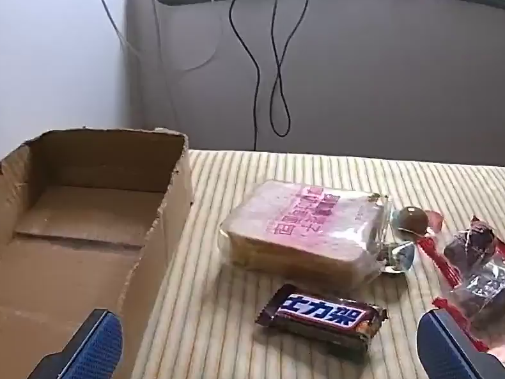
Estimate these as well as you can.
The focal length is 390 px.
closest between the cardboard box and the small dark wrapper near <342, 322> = The small dark wrapper.
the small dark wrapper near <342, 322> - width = 27mm.
